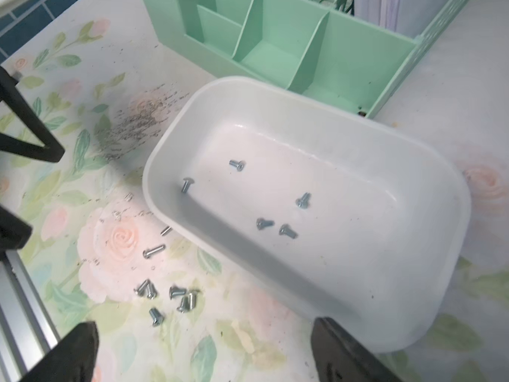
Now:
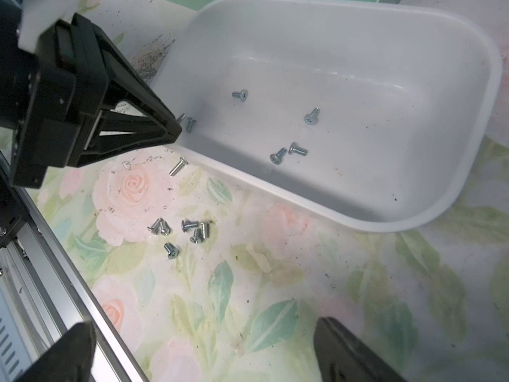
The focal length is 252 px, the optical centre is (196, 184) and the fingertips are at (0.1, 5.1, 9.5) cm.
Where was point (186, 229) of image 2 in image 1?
[173, 296]
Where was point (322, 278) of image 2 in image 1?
[302, 366]
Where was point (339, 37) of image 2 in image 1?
[334, 135]
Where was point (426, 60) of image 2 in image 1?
[408, 175]
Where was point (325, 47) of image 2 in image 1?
[321, 139]
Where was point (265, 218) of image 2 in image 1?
[252, 295]
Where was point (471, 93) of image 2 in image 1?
[444, 221]
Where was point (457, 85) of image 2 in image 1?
[433, 205]
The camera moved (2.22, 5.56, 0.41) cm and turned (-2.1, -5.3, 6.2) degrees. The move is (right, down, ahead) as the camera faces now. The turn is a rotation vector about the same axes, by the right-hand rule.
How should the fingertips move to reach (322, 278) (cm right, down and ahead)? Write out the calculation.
In image 1: (302, 366)
Lens distortion: small, but non-square pixels can throw off triangulation
Depth by eye ~ 21.0 cm
Right of the camera ~ 10.5 cm
Down from the camera ~ 7.3 cm
Offset = (right, down, depth) - fingertips = (10.5, 7.3, 21.0) - (0.1, 5.1, 9.5) = (10.4, 2.2, 11.5) cm
Between the fingers? no
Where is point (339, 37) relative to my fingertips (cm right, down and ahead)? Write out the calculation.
In image 1: (334, 135)
Lens distortion: small, but non-square pixels can throw off triangulation
Depth by eye ~ 23.0 cm
Right of the camera ~ 13.1 cm
Down from the camera ~ -12.6 cm
Offset = (right, down, depth) - fingertips = (13.1, -12.6, 23.0) - (0.1, 5.1, 9.5) = (13.0, -17.7, 13.5) cm
Between the fingers? no
